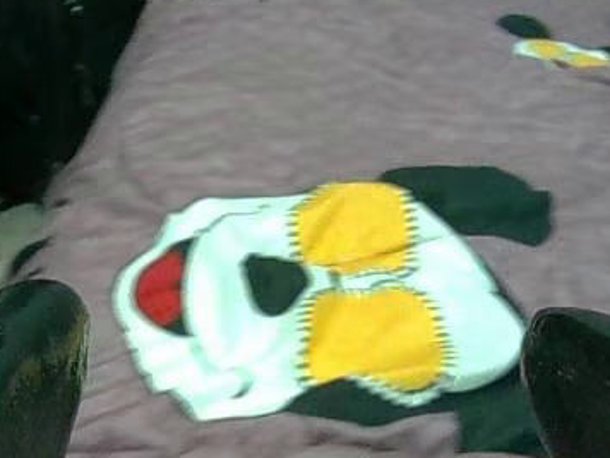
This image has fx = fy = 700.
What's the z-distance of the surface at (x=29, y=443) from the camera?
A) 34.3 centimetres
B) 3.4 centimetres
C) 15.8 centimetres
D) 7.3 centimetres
D

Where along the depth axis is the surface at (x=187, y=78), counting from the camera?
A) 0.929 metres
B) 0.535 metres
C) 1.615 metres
B

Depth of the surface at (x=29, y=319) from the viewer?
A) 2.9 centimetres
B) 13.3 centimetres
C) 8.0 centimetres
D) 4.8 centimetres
C

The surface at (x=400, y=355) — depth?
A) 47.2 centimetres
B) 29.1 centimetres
B

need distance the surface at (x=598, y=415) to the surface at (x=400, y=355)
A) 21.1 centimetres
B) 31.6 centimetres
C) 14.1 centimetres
A

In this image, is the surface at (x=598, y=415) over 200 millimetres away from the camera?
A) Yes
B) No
B

